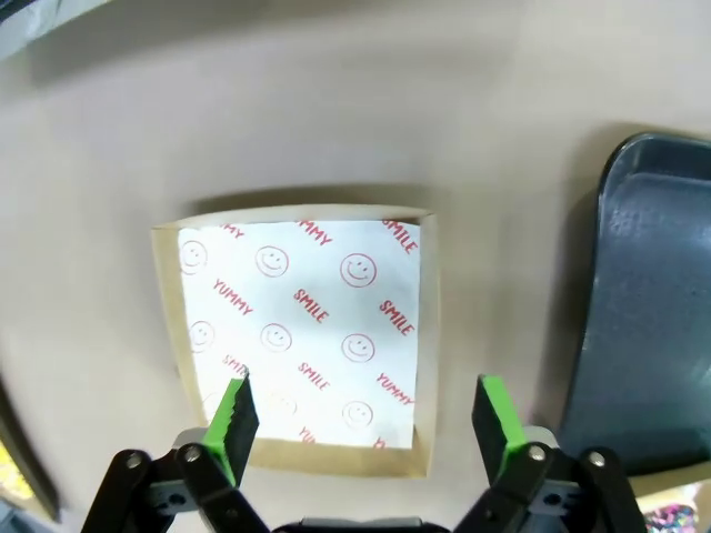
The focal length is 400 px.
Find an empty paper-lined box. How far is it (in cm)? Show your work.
Position in the image: (306, 323)
Edge pixels: (171, 341), (437, 341)
Size in the image = 437 - 171 = 266 px
Real size ~ 13.8 cm
Depth = focal length * real size / size in the image = 400 * 13.8 / 266 = 20.8 cm
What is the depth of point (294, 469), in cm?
21.5
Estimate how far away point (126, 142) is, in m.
0.195
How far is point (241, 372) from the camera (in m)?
0.223
